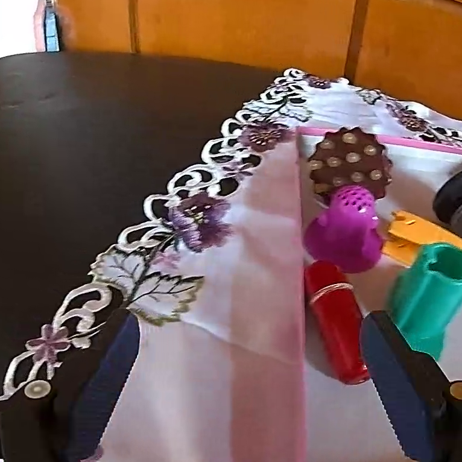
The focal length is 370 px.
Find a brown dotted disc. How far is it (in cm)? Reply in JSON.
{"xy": [349, 160], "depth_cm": 25.6}
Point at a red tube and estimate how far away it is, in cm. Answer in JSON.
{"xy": [335, 320], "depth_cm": 18.2}
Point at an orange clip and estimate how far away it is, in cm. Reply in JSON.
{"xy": [417, 236], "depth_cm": 23.2}
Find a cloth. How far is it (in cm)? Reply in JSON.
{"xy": [191, 336], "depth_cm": 19.6}
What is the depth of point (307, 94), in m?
0.450
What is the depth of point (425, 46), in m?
0.461
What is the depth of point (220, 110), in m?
0.414
